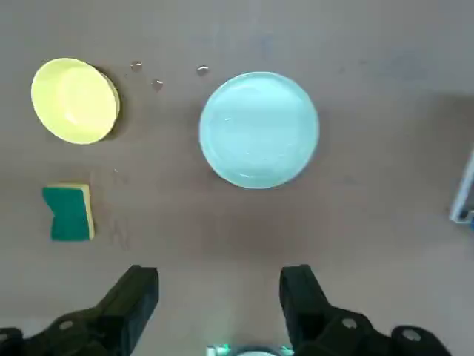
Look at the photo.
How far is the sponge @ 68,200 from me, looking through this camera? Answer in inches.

19.1

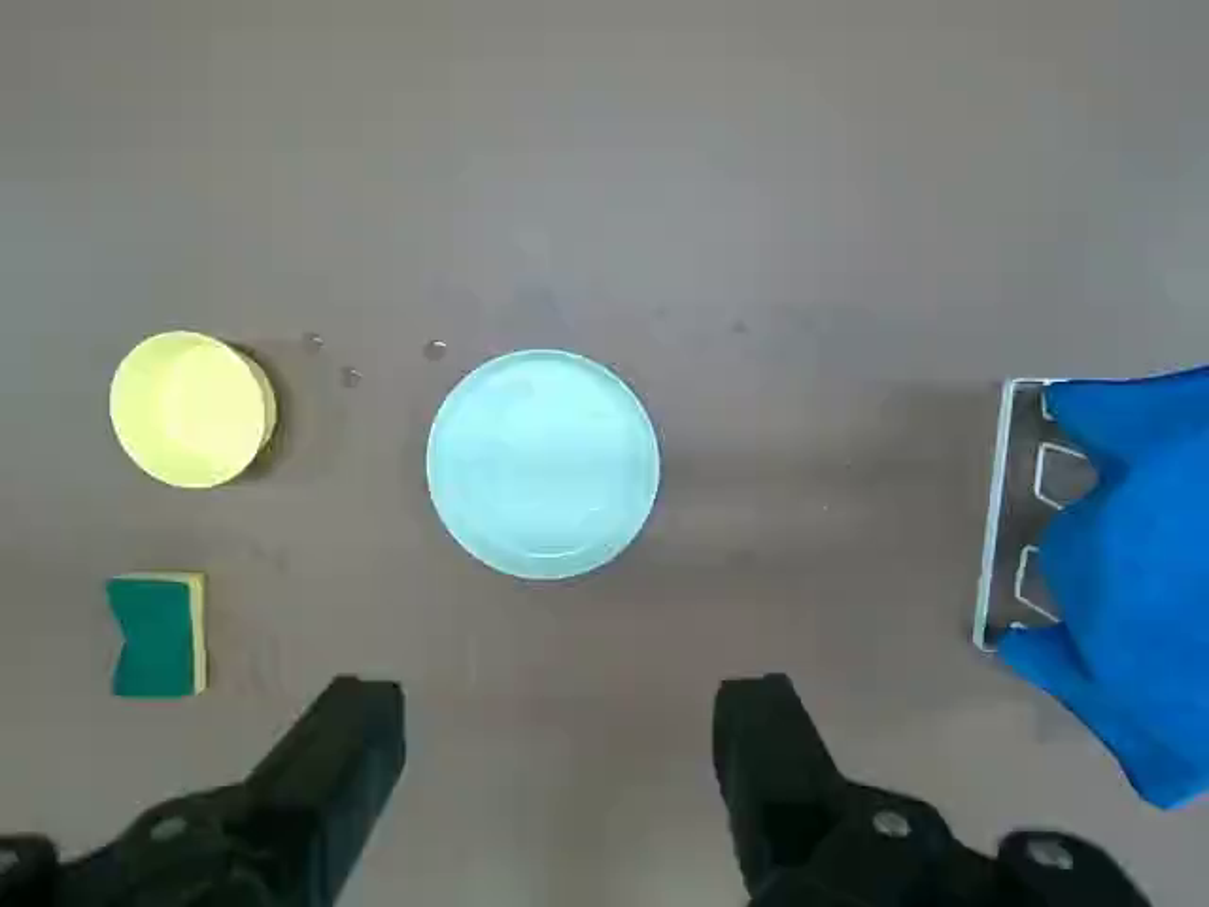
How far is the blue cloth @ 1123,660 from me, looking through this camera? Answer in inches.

17.7

